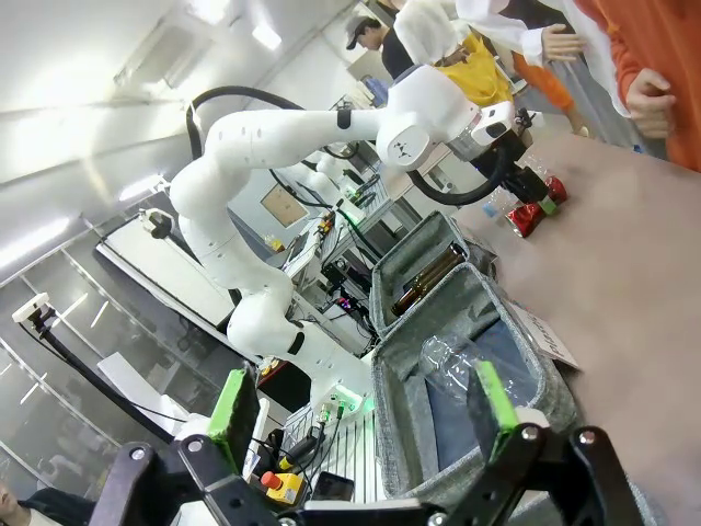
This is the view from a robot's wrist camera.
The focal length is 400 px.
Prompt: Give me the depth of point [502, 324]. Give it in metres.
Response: Somewhere near 0.563 metres.

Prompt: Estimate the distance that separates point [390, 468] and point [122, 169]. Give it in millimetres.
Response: About 4197 millimetres.

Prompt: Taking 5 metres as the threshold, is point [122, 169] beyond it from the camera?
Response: No

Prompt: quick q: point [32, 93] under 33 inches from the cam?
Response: No

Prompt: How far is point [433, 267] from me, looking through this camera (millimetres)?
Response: Somewhere near 789 millimetres.

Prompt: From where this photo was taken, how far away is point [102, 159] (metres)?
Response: Approximately 3.125 metres.

